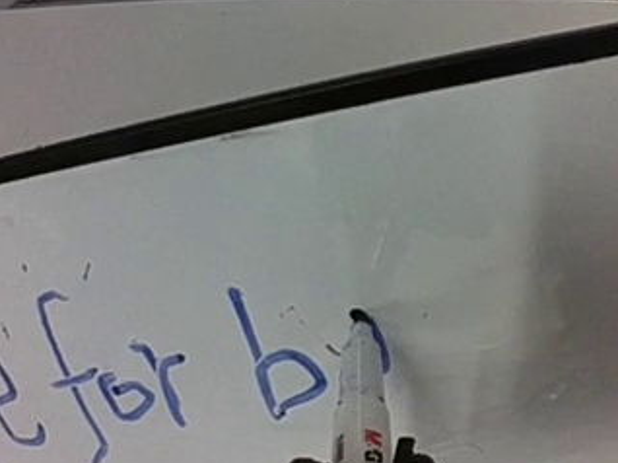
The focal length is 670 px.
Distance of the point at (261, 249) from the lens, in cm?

about 14.2 cm

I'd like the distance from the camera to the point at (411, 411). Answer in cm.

about 15.4 cm

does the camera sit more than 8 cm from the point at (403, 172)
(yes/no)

yes

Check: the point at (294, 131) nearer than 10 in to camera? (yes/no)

yes

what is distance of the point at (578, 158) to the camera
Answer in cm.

about 12.0 cm

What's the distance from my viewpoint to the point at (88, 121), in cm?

about 51.8 cm

